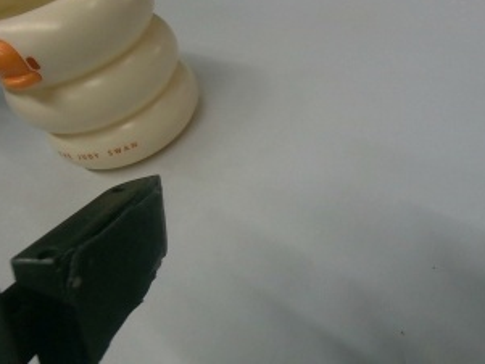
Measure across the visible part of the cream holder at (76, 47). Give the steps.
Actual size ≈ 9.4 cm
Edges: (8, 102), (167, 24)
Size in the image = √((167 - 8)² + (102 - 24)²) = 177 px
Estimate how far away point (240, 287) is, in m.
0.159
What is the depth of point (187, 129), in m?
0.239
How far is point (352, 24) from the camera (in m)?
0.282
